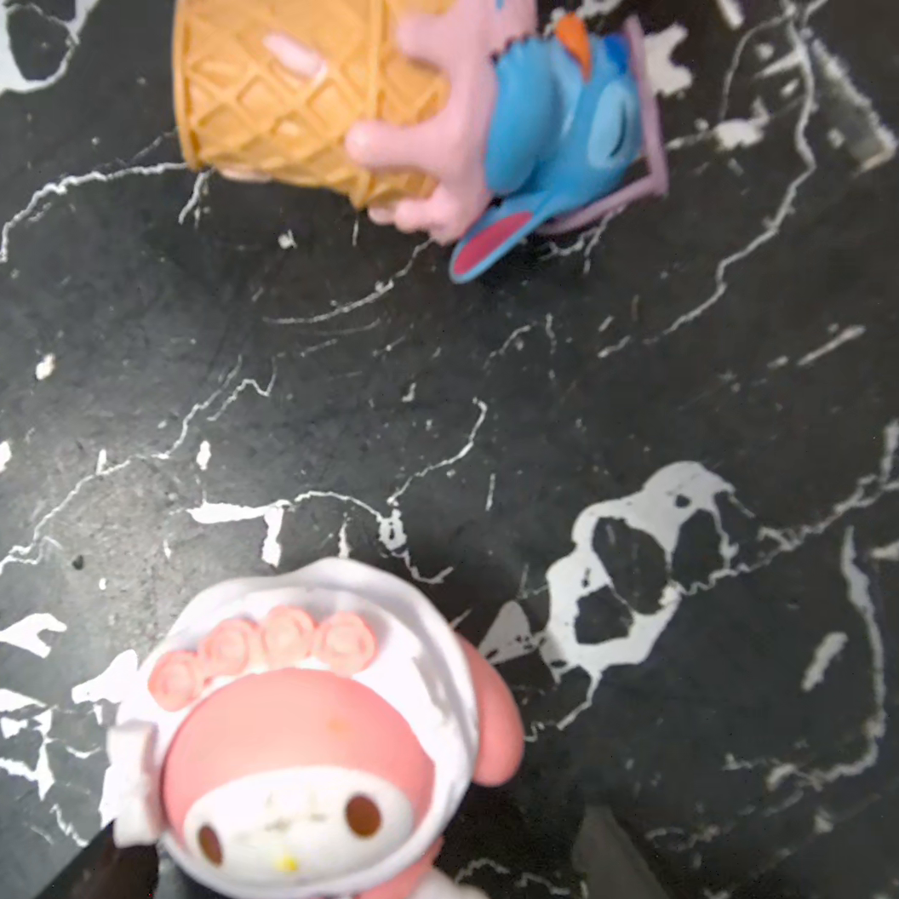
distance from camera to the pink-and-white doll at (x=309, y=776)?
In this image, the depth of the pink-and-white doll at (x=309, y=776) is roughly 0.072 m.
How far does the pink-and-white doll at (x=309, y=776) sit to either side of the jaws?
Lining my fingers up with the pink-and-white doll at (x=309, y=776) takes a sideways move of 0.008 m left.
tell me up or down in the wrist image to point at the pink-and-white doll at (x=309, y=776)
In the gripper's camera frame, the direction toward the pink-and-white doll at (x=309, y=776) is up.
